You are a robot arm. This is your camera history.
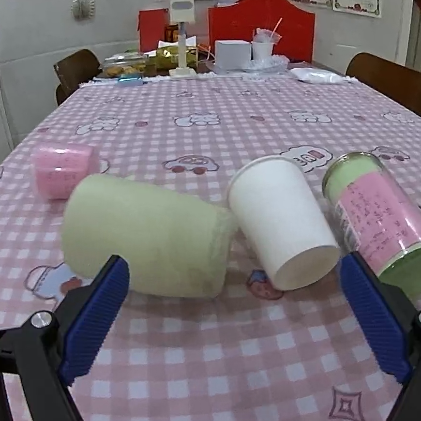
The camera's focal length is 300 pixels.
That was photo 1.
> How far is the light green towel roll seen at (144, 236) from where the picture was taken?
around 0.168 metres
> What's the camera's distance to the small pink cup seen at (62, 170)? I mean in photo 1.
around 0.263 metres
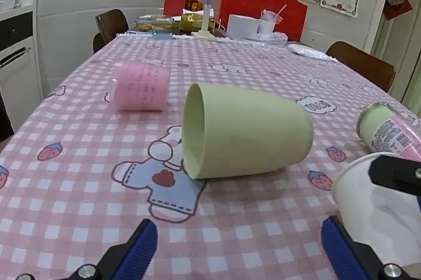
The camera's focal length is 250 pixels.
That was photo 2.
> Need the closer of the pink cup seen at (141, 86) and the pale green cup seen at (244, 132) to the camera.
the pale green cup
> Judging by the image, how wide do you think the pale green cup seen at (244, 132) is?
around 0.068 metres
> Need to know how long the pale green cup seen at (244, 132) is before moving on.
around 0.120 metres
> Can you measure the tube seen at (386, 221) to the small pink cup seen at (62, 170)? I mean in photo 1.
around 0.289 metres
